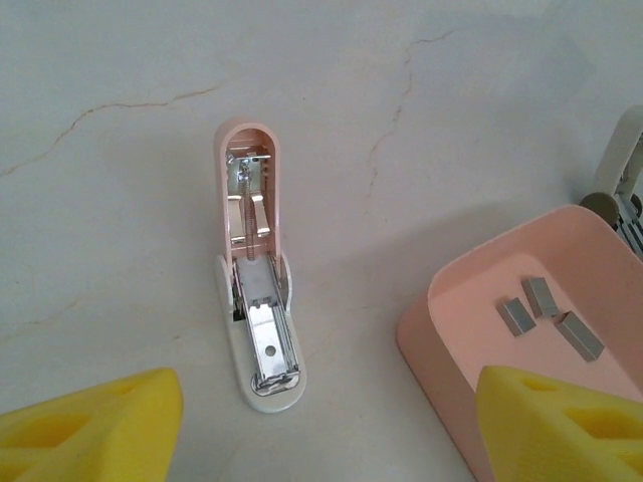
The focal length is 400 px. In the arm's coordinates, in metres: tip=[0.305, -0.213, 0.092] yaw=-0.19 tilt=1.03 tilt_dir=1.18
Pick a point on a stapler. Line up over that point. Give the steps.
Stapler: pixel (262, 291)
Going straight down, the gripper lands at: (270, 425)
Error right in the picture ≈ -0.010 m
Error up in the picture ≈ 0.048 m
Picture right, in the arm's axes = (cos(yaw), sin(yaw)) = (cos(-0.19), sin(-0.19)) = (0.982, -0.189)
Picture up, in the arm's axes = (-sin(yaw), cos(yaw)) = (0.189, 0.982)
Move = error right × picture right + error up × picture up = -0.010 × (0.982, -0.189) + 0.048 × (0.189, 0.982) = (-0.001, 0.049) m
New position = tip + move = (0.305, -0.213) + (-0.001, 0.049) = (0.304, -0.164) m
Length of the move = √((-0.001)² + 0.049²) = 0.049 m
Lined up before the move (within 0.02 m)? 0.049 ≥ 0.02, so no
